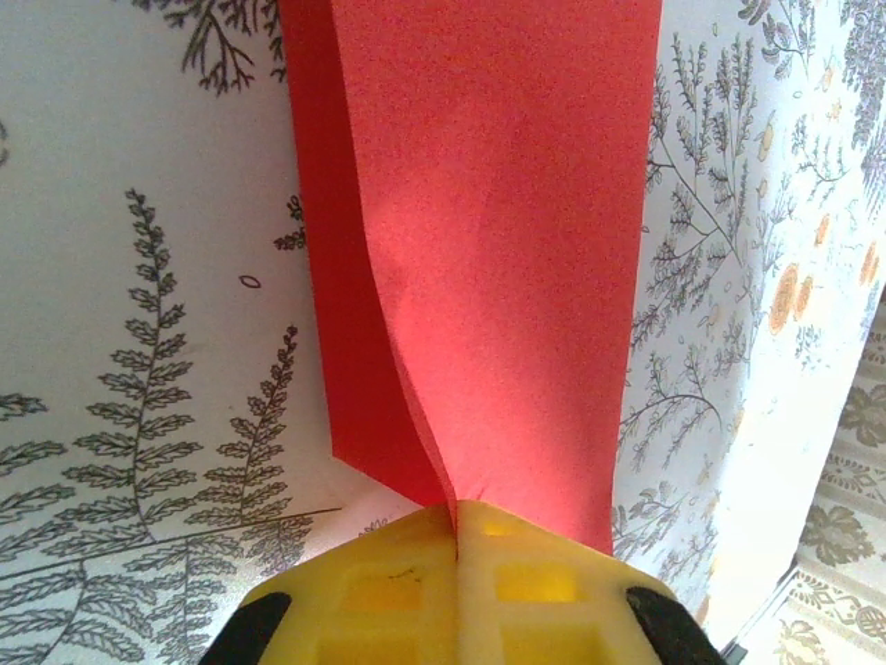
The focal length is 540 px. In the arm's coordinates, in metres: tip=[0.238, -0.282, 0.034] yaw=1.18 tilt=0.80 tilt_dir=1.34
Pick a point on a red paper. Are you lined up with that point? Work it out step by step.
Red paper: pixel (472, 132)
Going straight down, the gripper lands at: (405, 497)
Error right in the image ≈ 0.020 m
Error up in the image ≈ 0.064 m
Image right, in the arm's axes = (cos(yaw), sin(yaw)) = (cos(1.18), sin(1.18)) = (0.381, 0.925)
Image up, in the arm's axes = (-sin(yaw), cos(yaw)) = (-0.925, 0.381)
Move = error right * image right + error up * image up = 0.020 * (0.381, 0.925) + 0.064 * (-0.925, 0.381) = (-0.052, 0.043) m
Target = tip + move = (0.238, -0.282) + (-0.052, 0.043) = (0.186, -0.239) m
Distance to move = sqrt((-0.052)^2 + 0.043^2) = 0.067 m
Lined up (within 0.02 m)? 0.067 >= 0.02, so no
